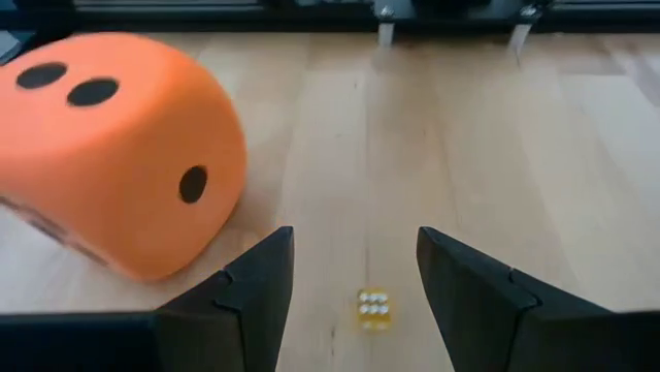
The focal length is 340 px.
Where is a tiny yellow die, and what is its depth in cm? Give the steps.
Position in the image: (374, 316)
Edge pixels: (373, 288), (373, 330)
Apparent span = 330 - 288 = 42 px
Real span ~ 1.7 cm
Depth = focal length * real span / apparent span = 340 * 1.7 / 42 = 13.8 cm
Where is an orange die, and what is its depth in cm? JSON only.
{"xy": [122, 143], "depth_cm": 10.8}
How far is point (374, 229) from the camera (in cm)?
17.0
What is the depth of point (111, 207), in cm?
11.1
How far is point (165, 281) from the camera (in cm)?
15.7
